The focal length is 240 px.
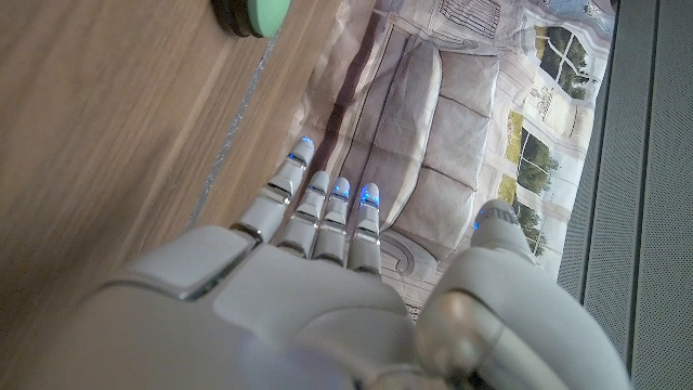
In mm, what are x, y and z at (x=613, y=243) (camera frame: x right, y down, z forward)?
(1238, 172, 1142)

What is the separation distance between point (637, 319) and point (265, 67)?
5.071ft

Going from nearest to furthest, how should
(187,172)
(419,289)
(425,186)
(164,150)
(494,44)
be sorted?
(164,150), (187,172), (425,186), (419,289), (494,44)

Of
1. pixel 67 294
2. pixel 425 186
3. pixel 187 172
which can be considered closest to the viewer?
pixel 67 294

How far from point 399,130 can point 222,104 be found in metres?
0.406

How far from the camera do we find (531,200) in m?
0.687

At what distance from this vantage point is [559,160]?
2.343 feet

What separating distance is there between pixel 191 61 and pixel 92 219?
0.392ft

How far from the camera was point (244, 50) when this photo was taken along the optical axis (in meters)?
0.249

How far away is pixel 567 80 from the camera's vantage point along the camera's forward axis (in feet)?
2.446

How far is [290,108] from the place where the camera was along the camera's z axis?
1.680 ft

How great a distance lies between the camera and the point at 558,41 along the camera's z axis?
0.746 m

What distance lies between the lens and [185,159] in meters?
0.220

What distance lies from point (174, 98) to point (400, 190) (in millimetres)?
427

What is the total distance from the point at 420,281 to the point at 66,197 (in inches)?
23.35

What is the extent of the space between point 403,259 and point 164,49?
53.6cm

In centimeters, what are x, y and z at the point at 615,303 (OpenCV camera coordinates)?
(115.5, 40.4, 105.7)

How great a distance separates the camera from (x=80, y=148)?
0.420 ft

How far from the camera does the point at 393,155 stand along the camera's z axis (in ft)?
1.805

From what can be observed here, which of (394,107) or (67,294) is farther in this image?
(394,107)

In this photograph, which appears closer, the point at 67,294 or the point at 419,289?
the point at 67,294

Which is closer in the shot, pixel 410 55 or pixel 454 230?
pixel 454 230

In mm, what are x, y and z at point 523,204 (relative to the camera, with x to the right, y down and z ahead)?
(487, 2, 682)
